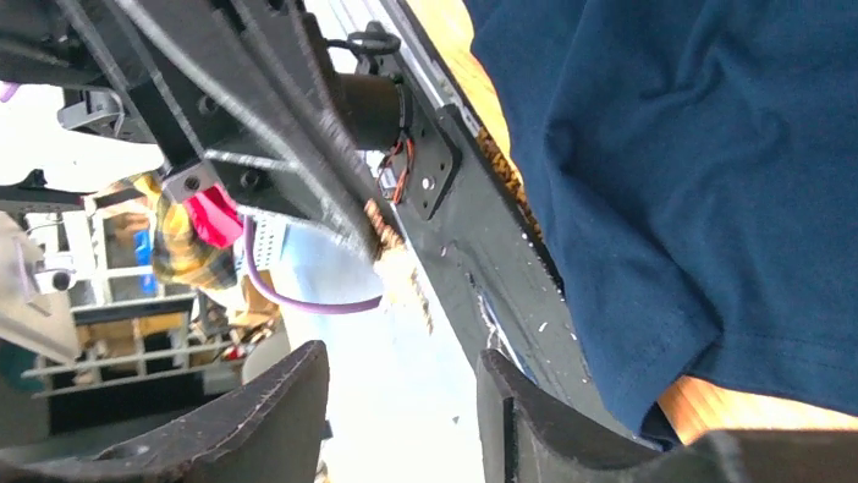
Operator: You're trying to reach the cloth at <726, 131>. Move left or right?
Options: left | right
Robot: right
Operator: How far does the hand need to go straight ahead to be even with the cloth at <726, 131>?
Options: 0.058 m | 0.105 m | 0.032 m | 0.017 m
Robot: 0.105 m
